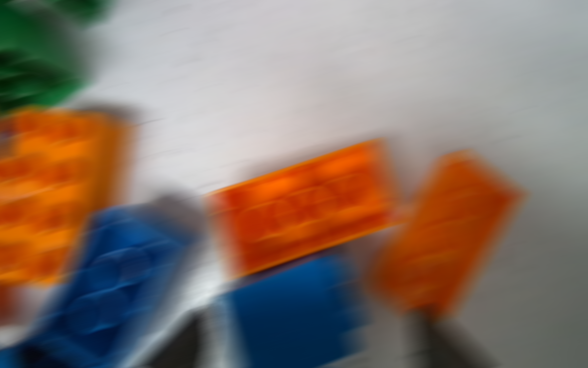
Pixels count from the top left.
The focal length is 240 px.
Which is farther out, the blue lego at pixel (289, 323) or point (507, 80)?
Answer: Farther: point (507, 80)
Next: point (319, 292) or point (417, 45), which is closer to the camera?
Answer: Point (319, 292) is nearer.
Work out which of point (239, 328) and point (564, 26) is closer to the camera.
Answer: Point (239, 328), by the look of it.
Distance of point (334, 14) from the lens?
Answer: It's about 11.6 cm away.
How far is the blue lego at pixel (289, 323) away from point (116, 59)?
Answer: About 13.6 cm apart.
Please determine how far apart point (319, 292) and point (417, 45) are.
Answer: The distance is about 11.4 cm.
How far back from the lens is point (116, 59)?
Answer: About 12.3 cm from the camera.
